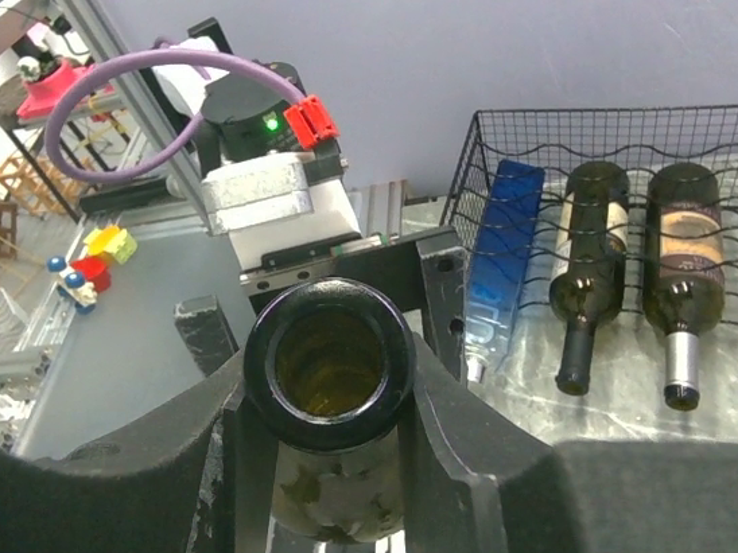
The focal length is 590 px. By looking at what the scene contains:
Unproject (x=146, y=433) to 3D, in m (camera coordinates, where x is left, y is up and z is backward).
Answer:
(0.031, -0.022, -0.081)

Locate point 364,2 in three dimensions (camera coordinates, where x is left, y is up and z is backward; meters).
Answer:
(0.006, 0.318, -0.671)

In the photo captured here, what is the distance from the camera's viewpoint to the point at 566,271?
615 mm

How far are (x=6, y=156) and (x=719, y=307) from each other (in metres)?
2.79

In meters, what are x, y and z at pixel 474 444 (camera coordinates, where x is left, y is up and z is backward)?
(-0.014, -0.022, -0.077)

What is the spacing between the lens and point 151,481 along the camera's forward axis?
0.06 metres

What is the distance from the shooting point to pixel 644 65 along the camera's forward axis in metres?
0.71

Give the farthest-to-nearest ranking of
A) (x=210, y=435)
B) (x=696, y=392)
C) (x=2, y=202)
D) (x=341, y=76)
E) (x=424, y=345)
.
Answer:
(x=2, y=202)
(x=341, y=76)
(x=696, y=392)
(x=424, y=345)
(x=210, y=435)

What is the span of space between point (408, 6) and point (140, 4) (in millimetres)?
319

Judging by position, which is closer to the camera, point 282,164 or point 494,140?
point 282,164

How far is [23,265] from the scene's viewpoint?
2295 millimetres

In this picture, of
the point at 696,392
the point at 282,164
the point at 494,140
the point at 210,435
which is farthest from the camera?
the point at 494,140

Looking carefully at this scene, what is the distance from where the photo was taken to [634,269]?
26.30 inches

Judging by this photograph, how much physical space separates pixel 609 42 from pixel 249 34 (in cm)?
43.3

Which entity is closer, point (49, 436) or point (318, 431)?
point (318, 431)

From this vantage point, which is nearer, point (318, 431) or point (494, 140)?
point (318, 431)

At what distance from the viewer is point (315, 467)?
123 mm

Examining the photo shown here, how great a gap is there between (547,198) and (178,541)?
0.74m

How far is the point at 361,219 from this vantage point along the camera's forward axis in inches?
33.26

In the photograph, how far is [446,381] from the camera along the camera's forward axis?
106 mm

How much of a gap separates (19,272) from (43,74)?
1.28 meters

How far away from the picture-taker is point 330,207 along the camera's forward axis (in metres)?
0.27

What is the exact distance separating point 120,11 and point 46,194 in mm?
2044
